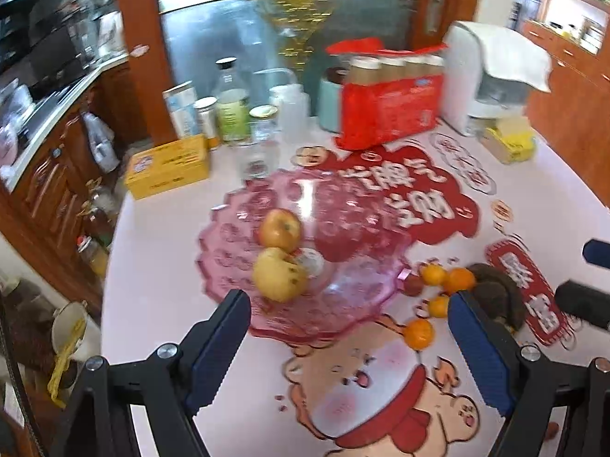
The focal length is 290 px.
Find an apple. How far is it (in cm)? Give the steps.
Location: (279, 228)
Edge pixels: (260, 224), (300, 235)
Apparent span = sqrt((300 - 260)**2 + (235 - 224)**2) = 41 px
Actual span ~ 5.7 cm
Distance = focal length * actual span / apparent span = 290 * 5.7 / 41 = 40.3 cm
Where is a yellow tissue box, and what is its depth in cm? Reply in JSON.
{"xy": [176, 163], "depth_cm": 47.4}
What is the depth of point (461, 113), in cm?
63.9
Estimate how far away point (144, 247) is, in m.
0.40
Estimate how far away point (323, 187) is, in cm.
44.7
